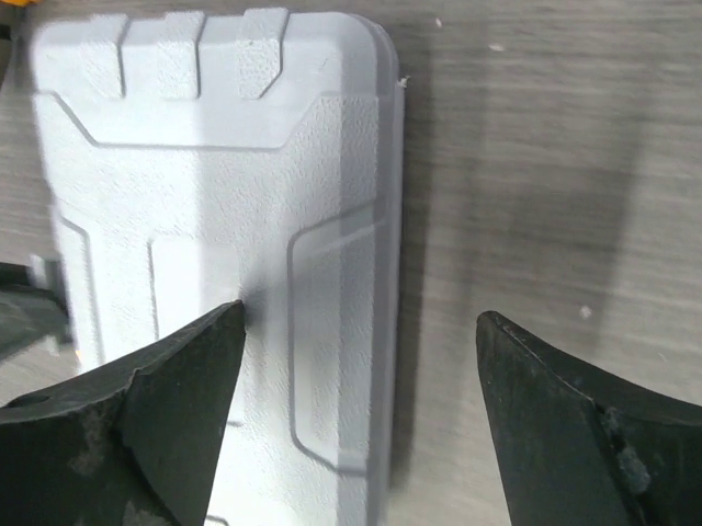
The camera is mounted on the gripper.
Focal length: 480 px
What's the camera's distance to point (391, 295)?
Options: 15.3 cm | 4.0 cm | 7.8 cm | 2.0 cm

15.3 cm

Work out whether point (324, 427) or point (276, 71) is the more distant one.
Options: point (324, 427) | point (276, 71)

point (324, 427)

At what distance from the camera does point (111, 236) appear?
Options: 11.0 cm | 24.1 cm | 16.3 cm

16.3 cm

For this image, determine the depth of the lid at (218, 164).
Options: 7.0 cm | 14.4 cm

14.4 cm

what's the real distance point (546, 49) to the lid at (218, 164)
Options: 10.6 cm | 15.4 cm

10.6 cm

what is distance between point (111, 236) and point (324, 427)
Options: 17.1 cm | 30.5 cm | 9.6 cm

9.6 cm

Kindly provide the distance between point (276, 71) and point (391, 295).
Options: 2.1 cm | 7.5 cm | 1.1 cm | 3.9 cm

7.5 cm

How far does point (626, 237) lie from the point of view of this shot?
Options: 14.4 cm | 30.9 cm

14.4 cm

